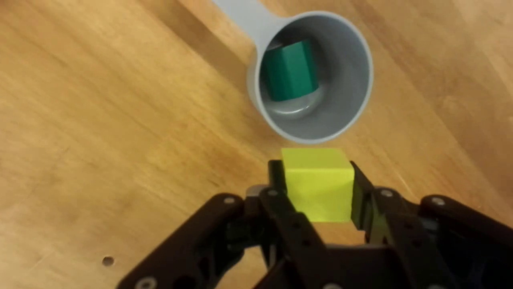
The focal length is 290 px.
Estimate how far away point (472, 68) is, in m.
0.30
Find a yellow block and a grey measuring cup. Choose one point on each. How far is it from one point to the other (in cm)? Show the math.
Yellow block: pixel (319, 196), depth ≈ 14.7 cm
Grey measuring cup: pixel (355, 92), depth ≈ 22.4 cm
Difference in the image plane ≈ 7.9 cm
Depth difference = 22.4 - 14.7 = 7.7 cm
Straight-line distance = √(difference in the image plane² + depth difference²) = √(7.9² + 7.7²) = 11.0 cm
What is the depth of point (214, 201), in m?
0.12
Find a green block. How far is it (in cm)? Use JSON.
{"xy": [291, 71], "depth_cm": 21.3}
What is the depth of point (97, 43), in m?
0.21
